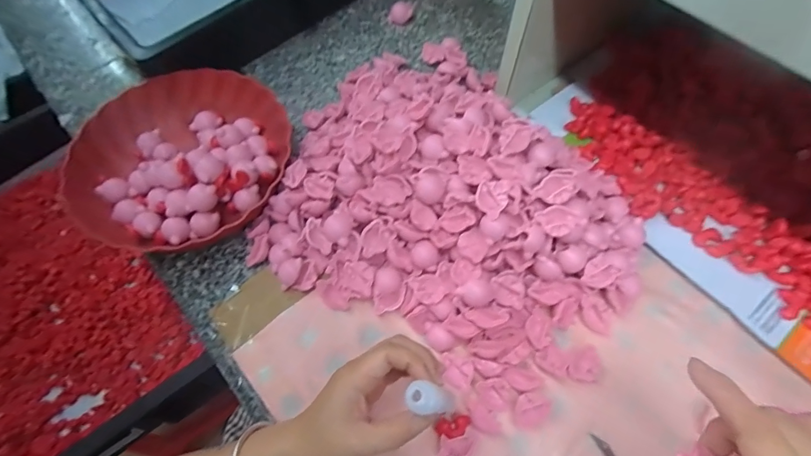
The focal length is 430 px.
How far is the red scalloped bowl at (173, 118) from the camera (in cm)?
50.1
